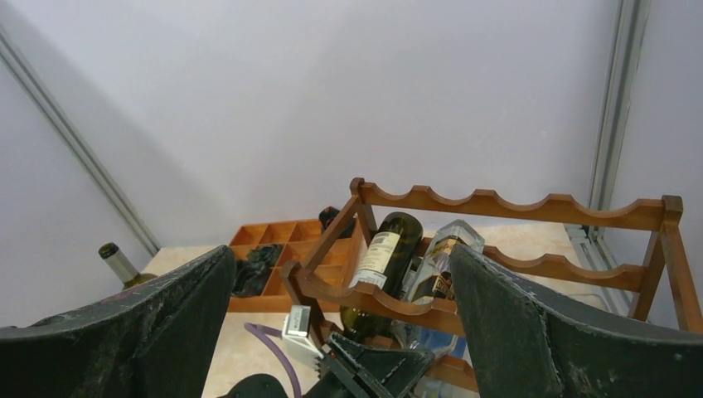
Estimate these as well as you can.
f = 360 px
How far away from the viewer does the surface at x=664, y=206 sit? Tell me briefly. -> Depth: 403mm.
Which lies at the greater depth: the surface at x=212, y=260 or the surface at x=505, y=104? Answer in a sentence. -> The surface at x=505, y=104 sits farther back.
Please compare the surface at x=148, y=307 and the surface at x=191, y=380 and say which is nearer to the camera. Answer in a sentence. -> That's the surface at x=148, y=307.
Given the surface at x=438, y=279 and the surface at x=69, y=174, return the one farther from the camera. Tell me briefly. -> The surface at x=69, y=174, I'd say.
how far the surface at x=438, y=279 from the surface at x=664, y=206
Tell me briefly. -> roughly 272mm
